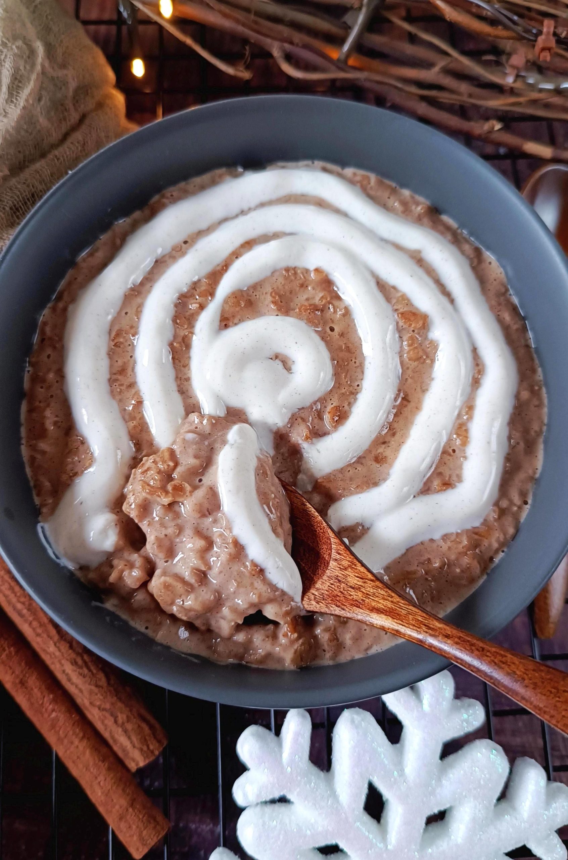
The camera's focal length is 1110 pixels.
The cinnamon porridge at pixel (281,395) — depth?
31.6cm.
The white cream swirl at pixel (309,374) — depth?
31.6cm.
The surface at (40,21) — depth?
33.8cm.
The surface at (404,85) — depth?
35.7cm.
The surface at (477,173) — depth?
31.9cm.
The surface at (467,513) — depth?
31.0cm.
